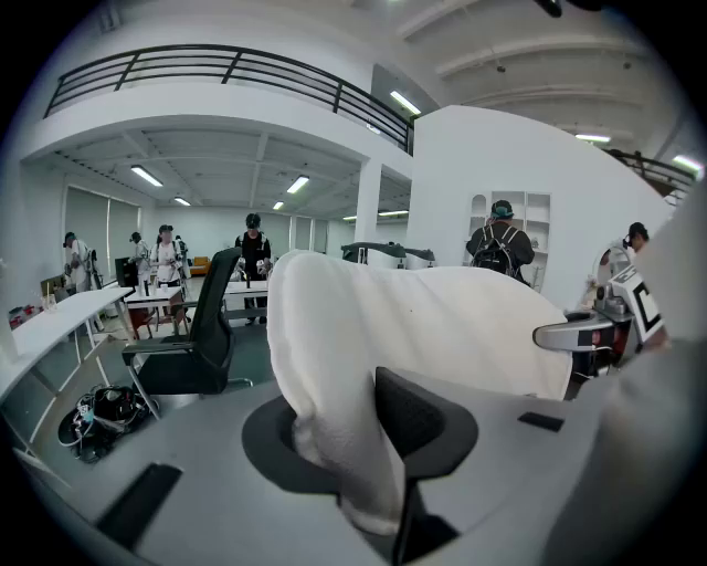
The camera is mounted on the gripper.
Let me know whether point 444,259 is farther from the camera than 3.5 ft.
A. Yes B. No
A

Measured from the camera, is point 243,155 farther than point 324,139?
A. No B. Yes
B

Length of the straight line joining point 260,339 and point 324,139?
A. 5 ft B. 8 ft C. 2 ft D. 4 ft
B

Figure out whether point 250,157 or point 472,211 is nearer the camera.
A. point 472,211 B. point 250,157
A

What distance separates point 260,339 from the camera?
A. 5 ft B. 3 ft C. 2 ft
A

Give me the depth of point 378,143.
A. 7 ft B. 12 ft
A

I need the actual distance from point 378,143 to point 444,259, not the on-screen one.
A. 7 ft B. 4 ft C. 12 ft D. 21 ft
A

